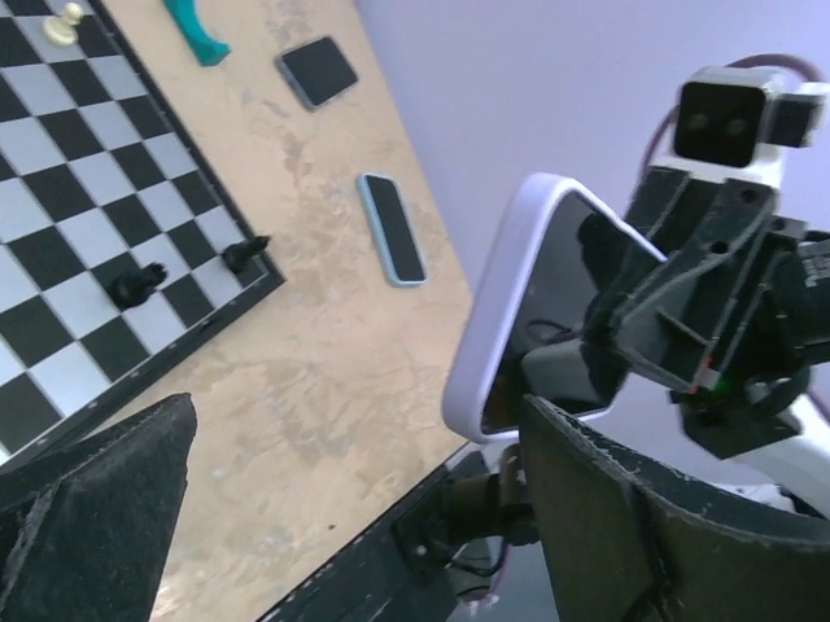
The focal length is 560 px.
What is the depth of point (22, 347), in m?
0.323
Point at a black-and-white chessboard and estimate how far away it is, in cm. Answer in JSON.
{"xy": [20, 141], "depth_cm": 36.1}
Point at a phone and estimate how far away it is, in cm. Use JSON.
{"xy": [383, 201], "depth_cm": 71.8}
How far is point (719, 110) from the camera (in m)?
0.273
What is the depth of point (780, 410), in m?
0.355
